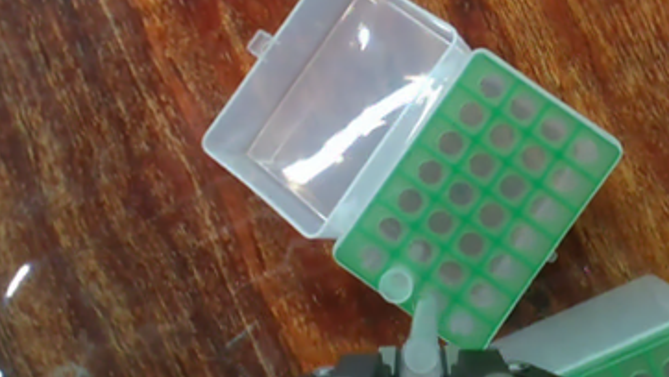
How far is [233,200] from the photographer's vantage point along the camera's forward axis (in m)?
0.546

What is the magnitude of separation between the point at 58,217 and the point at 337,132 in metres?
0.200

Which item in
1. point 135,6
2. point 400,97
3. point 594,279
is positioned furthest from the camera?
point 135,6

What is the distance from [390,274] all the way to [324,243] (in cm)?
15.1

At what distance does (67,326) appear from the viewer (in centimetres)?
56.9

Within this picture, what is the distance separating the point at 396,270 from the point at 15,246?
29.4 centimetres

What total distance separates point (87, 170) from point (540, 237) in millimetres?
309

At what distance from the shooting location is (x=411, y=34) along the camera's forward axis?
1.540ft

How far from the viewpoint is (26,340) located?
57.3 centimetres

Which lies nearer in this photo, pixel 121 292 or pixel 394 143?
pixel 394 143

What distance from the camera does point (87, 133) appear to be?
55.9 cm

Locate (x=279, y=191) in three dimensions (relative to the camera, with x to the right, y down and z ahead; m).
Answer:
(-0.029, 0.001, 0.456)

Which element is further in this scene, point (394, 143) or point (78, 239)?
point (78, 239)

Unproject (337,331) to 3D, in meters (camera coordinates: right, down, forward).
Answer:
(0.002, 0.090, 0.540)

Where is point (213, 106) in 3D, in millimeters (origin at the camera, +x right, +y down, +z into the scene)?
(-77, -53, 544)

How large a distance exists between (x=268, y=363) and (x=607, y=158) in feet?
0.883

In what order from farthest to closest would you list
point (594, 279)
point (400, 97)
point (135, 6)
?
point (135, 6), point (594, 279), point (400, 97)

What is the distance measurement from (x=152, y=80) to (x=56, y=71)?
0.063 m

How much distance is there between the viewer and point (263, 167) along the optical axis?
1.549 feet

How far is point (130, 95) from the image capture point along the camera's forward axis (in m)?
0.553

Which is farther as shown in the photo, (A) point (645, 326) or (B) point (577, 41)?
(B) point (577, 41)

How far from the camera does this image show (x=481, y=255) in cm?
39.1

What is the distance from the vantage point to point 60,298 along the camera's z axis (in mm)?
568
